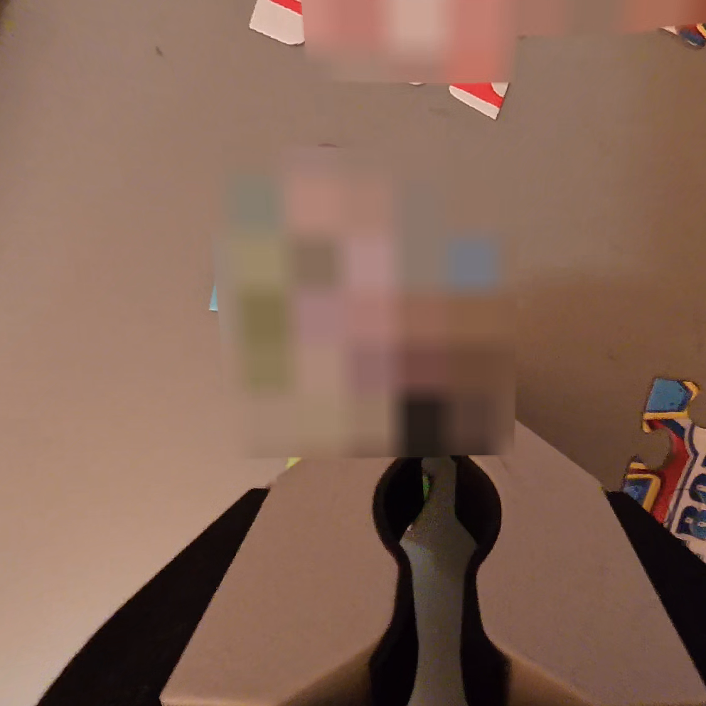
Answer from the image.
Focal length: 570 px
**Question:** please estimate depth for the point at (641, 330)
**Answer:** roughly 150 millimetres

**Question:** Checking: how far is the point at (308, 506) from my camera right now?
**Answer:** roughly 93 millimetres

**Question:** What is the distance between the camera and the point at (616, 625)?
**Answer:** roughly 64 millimetres

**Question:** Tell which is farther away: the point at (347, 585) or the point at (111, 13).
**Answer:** the point at (111, 13)

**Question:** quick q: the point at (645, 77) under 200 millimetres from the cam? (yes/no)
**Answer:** yes

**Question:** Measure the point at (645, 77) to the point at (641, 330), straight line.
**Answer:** roughly 67 millimetres

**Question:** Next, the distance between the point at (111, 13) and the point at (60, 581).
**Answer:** roughly 144 millimetres

